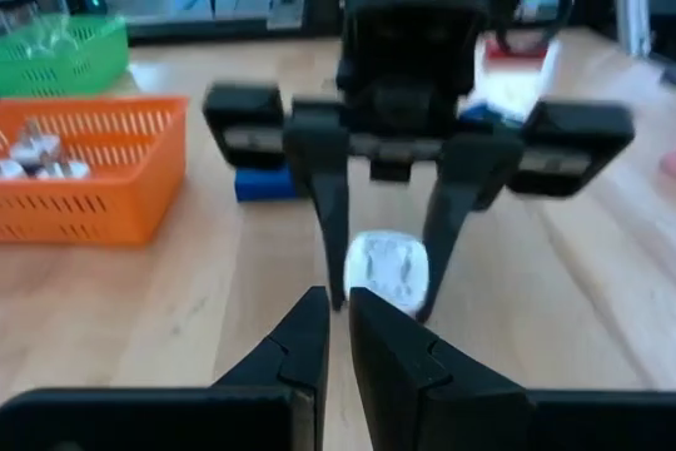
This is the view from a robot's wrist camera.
Tell me whether the blue block @ (261, 186) is left or right of the end effector.
Left
Measure how far the orange tray @ (122, 133) is from the gripper's fingertips.
~25.9 centimetres
how far forward along the gripper's pointing direction is the blue block @ (261, 186) relative to the finger tips
~17.2 centimetres
